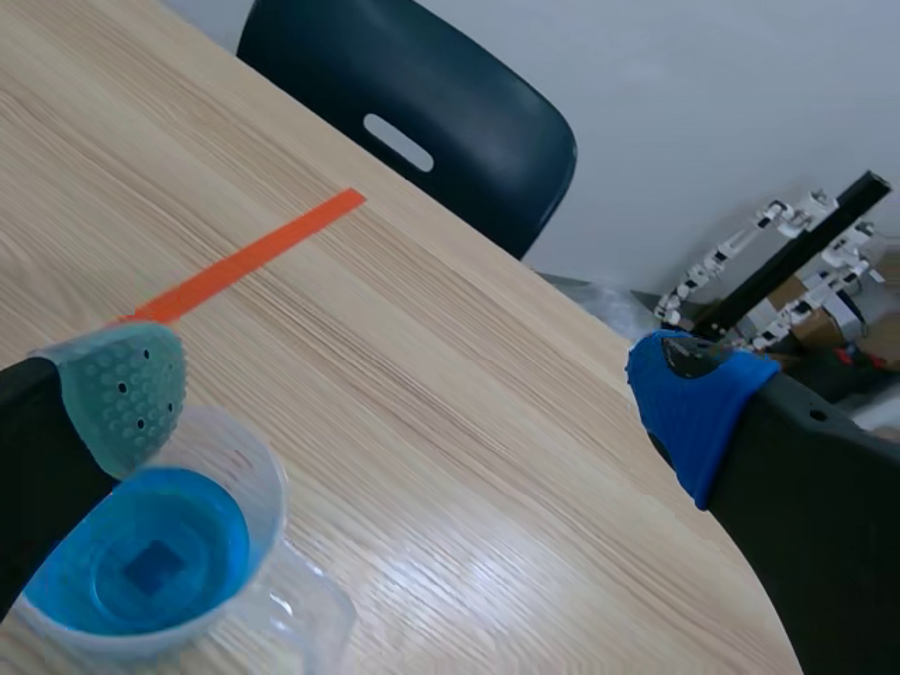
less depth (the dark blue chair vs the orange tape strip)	the orange tape strip
